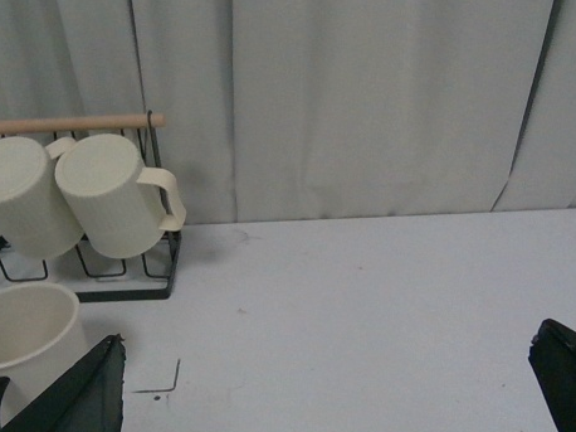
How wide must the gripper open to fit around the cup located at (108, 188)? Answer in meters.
That'd be about 0.083 meters.

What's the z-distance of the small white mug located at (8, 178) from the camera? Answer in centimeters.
Around 42.1 centimeters.

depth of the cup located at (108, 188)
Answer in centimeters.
The depth is 41.6 centimeters.

